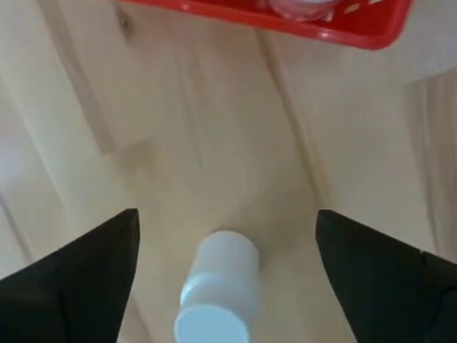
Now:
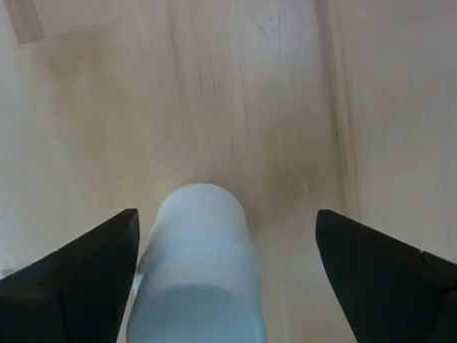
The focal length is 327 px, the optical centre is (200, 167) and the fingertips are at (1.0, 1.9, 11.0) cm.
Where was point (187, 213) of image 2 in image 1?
[212, 253]
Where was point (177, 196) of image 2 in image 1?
[206, 241]
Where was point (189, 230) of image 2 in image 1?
[213, 266]
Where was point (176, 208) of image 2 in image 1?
[205, 250]
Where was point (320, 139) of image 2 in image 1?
[303, 193]
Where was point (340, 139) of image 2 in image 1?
[316, 188]
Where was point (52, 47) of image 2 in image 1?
[123, 155]
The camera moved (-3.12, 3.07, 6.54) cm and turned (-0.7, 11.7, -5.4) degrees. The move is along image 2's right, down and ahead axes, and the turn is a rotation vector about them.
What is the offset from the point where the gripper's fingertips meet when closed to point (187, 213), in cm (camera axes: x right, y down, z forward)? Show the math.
In image 1: (212, 253)
Lens distortion: small
With the camera's turn undone = (212, 253) rotated by (0.7, -11.7, 5.4) degrees = (137, 248)
Disparity in x = 137 − 187 = -50 px
Pixels from centre = 137 − 200 = -63 px
Depth = (focal length × move right − pixels from centre × move ahead) ÷ disparity = (327 × (-3.12) − (-63) × 6.54) ÷ (-50) = (-1020.24 − (-412.02)) ÷ (-50) = -608.22 ÷ (-50) = 12.2 cm
Right of the camera = (x − centre x) × depth ÷ focal length = (187 − 200) × 12.2 ÷ 327 = -0.5 cm
Down from the camera = (y − centre y) × depth ÷ focal length = (213 − 167) × 12.2 ÷ 327 = 1.7 cm
Offset = (right, down, depth) − fingertips = (-0.5, 1.7, 12.2) − (1.0, 1.9, 11.0) = (-1.5, -0.2, 1.2) cm
Would closing now pinch that exact spot? maybe
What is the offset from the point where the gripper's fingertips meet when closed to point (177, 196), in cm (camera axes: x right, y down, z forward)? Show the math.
In image 1: (206, 241)
Lens distortion: small
With the camera's turn undone = (206, 241) rotated by (0.7, -11.7, 5.4) degrees = (132, 235)
Disparity in x = 132 − 177 = -45 px
Pixels from centre = 132 − 200 = -68 px
Depth = (focal length × move right − pixels from centre × move ahead) ÷ disparity = (327 × (-3.12) − (-68) × 6.54) ÷ (-45) = (-1020.24 − (-444.72)) ÷ (-45) = -575.52 ÷ (-45) = 12.8 cm
Right of the camera = (x − centre x) × depth ÷ focal length = (177 − 200) × 12.8 ÷ 327 = -0.9 cm
Down from the camera = (y − centre y) × depth ÷ focal length = (196 − 167) × 12.8 ÷ 327 = 1.1 cm
Offset = (right, down, depth) − fingertips = (-0.9, 1.1, 12.8) − (1.0, 1.9, 11.0) = (-1.9, -0.8, 1.8) cm
Would closing now pinch that exact spot? no
